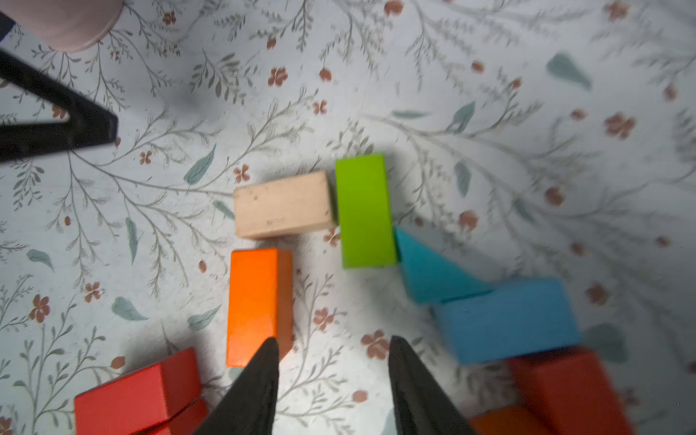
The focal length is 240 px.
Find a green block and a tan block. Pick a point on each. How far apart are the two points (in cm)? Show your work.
Green block: at (368, 243), depth ≈ 13.4 cm
Tan block: at (286, 206), depth ≈ 14.5 cm
Gap in the image plane ≈ 5.1 cm
Depth gap = 14.5 - 13.4 = 1.1 cm
Distance = sqrt(gap in the image plane^2 + depth gap^2) = sqrt(5.1^2 + 1.1^2) = 5.2 cm
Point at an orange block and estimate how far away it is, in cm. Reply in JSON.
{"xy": [259, 318], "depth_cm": 13.4}
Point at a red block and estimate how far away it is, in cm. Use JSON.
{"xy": [564, 385], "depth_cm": 11.1}
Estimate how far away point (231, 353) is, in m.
0.133
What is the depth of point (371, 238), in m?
0.134
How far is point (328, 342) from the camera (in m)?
0.155
